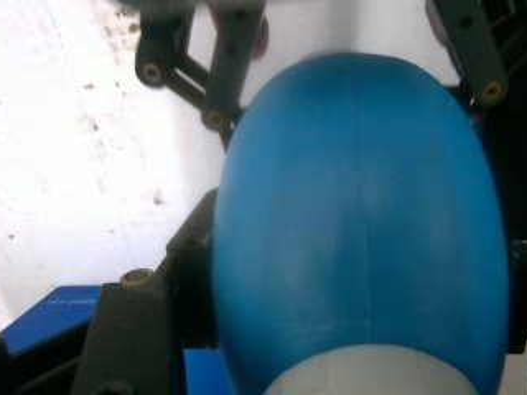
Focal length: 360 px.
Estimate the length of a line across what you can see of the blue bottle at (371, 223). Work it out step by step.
Real size: about 5.9 cm
Edges: (214, 223), (501, 223)
Size in pixels = 501 - 214 = 287 px
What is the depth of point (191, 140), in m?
0.281
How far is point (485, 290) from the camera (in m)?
0.067
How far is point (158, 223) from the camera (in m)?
0.311
